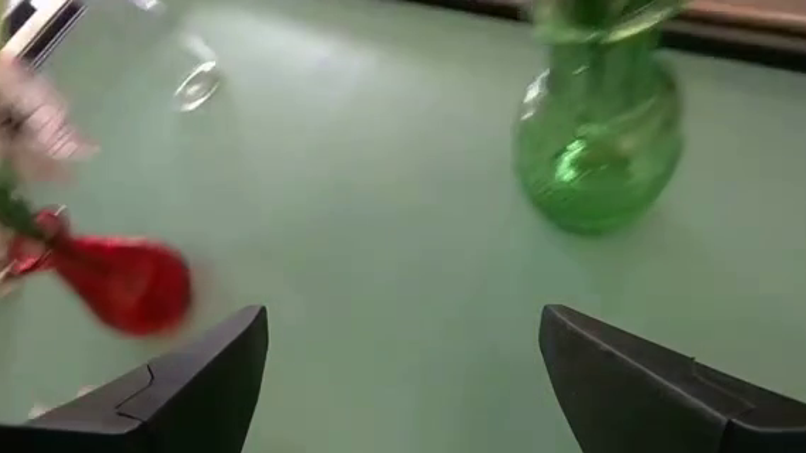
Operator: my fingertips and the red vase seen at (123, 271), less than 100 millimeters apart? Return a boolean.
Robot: false
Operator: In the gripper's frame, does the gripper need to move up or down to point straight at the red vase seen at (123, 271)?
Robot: down
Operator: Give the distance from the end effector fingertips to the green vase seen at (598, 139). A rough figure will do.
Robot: about 137 millimeters
